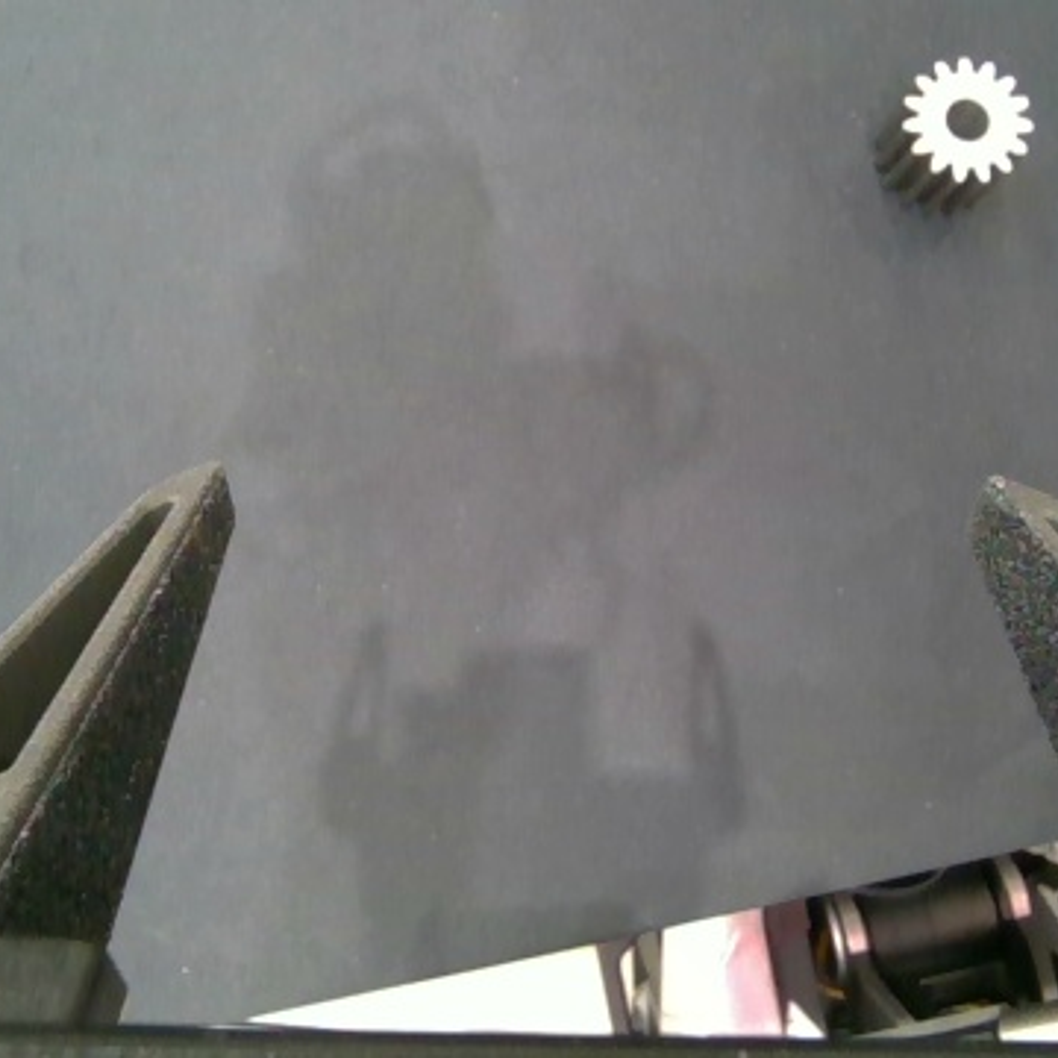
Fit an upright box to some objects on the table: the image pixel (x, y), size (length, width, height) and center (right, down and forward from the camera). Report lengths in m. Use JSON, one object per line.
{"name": "small metal gear", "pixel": [965, 124], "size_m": [0.045, 0.040, 0.026], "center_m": [0.142, -0.131, 0.322]}

